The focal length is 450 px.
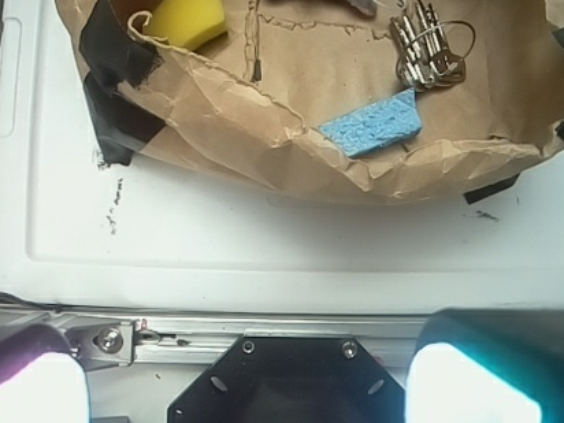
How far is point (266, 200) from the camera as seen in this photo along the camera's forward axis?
28.1 cm

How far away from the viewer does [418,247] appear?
28.8 cm

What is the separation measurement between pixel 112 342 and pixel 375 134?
0.661ft

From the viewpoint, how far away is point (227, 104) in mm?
176

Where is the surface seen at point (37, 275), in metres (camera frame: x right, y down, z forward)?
(-0.150, 0.040, 0.263)

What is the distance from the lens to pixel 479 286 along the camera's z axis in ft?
0.95

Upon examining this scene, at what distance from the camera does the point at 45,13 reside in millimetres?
272

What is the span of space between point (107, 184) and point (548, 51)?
27.5 centimetres

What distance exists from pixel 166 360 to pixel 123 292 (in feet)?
0.16

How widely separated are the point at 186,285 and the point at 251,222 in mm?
55

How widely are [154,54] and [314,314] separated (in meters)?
0.18

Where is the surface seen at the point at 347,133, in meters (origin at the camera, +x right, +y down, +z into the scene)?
(0.039, -0.046, 0.271)

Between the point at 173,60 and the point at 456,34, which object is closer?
the point at 173,60

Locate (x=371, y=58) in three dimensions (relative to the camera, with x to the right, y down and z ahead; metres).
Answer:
(0.059, -0.100, 0.297)

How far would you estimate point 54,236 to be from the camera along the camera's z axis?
10.50 inches

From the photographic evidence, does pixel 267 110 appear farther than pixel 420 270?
No

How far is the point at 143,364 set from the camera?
269mm

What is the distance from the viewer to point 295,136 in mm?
176

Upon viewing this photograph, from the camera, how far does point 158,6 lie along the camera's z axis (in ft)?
0.92

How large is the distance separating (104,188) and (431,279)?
0.689 ft

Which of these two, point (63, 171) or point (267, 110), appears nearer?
point (267, 110)
